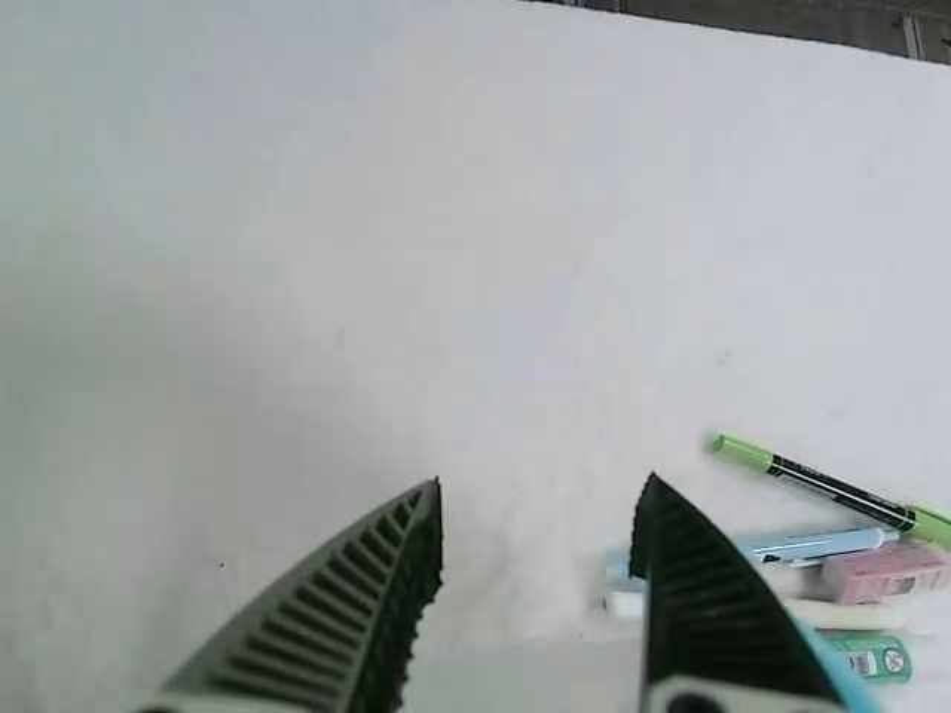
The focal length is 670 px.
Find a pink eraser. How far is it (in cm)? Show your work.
Pixel: (872, 575)
Edge pixels: (882, 547), (892, 596)
Span in the image = √((892 − 882)² + (596 − 547)²) = 50 px
True span ≈ 2.2 cm
Depth = focal length × true span / span in the image = 670 × 2.2 / 50 = 29.5 cm
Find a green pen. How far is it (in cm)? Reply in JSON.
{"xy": [916, 520], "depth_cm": 31.4}
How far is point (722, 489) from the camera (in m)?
0.308
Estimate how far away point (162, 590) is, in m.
0.264
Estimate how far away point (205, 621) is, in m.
0.265
